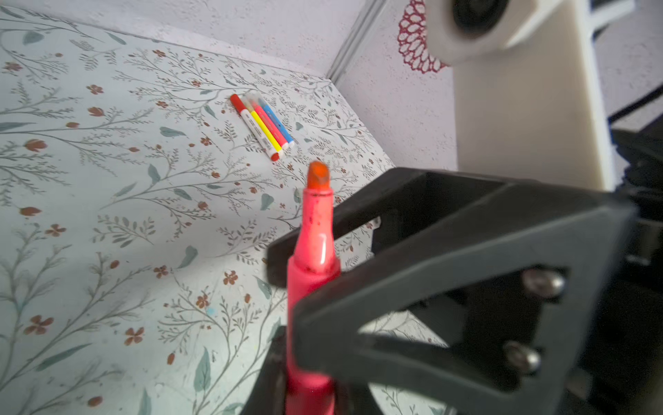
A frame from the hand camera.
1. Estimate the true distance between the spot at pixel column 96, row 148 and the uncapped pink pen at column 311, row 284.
Roughly 33.0 cm.
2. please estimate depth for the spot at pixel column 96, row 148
About 26.6 cm.
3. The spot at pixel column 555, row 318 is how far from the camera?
6.1 cm.
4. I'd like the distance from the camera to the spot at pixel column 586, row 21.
6.6 cm.
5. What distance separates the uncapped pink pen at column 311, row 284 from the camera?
Close to 6.2 cm.
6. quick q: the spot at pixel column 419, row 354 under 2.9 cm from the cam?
No
